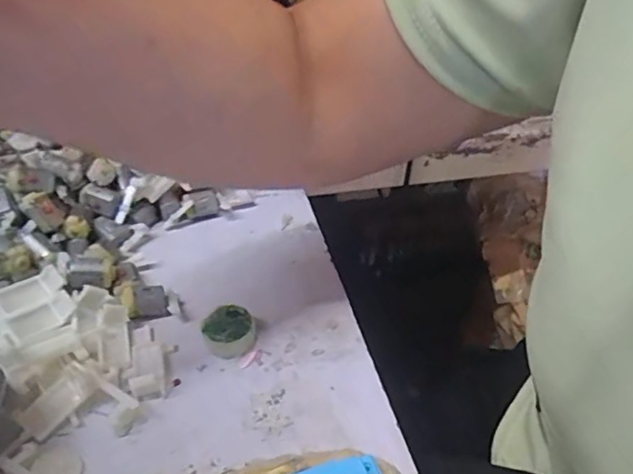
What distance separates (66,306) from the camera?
1.206ft

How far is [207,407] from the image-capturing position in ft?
1.09

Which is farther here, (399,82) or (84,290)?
(84,290)

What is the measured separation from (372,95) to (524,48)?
0.07m

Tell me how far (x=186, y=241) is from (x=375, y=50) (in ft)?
0.80

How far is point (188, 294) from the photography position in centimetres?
40.3

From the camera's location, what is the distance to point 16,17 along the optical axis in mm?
199

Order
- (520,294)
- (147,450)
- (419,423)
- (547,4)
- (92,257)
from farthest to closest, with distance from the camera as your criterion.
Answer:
1. (419,423)
2. (520,294)
3. (92,257)
4. (147,450)
5. (547,4)

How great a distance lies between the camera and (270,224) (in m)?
0.47

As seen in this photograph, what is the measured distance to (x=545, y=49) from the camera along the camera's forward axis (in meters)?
0.23

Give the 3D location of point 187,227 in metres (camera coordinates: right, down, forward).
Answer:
(-0.102, -0.006, 0.464)

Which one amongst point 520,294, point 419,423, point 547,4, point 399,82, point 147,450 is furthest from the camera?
point 419,423

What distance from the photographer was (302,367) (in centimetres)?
35.5

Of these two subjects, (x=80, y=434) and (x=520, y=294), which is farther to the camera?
(x=520, y=294)

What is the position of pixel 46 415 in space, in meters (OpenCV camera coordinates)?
(-0.149, 0.099, 0.315)

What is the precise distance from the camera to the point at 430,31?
249mm

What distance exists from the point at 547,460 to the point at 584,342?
14.5 cm

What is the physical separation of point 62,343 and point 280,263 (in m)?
0.16

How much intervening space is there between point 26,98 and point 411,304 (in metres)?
0.93

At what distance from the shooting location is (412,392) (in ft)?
3.44

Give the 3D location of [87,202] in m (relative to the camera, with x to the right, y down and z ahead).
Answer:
(-0.168, -0.024, 0.437)

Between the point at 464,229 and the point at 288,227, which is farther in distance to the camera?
the point at 464,229
